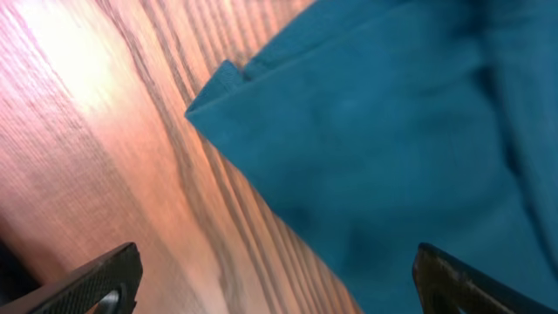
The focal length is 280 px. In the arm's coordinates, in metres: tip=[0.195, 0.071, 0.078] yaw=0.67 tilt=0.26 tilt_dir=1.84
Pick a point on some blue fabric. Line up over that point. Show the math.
Blue fabric: at (382, 120)
Going straight down, the gripper lands at: (264, 181)
Error right in the picture ≈ 0.074 m
Error up in the picture ≈ 0.038 m
Picture right, in the arm's axes = (cos(yaw), sin(yaw)) = (cos(0.67), sin(0.67)) = (0.784, 0.621)
Picture up, in the arm's axes = (-sin(yaw), cos(yaw)) = (-0.621, 0.784)
Move = error right * picture right + error up * picture up = 0.074 * (0.784, 0.621) + 0.038 * (-0.621, 0.784) = (0.034, 0.076) m
Goal = tip + move = (0.195, 0.071) + (0.034, 0.076) = (0.229, 0.147) m
Distance to move = sqrt(0.034^2 + 0.076^2) = 0.083 m
Lined up before the move (within 0.02 m)? 0.083 >= 0.02, so no
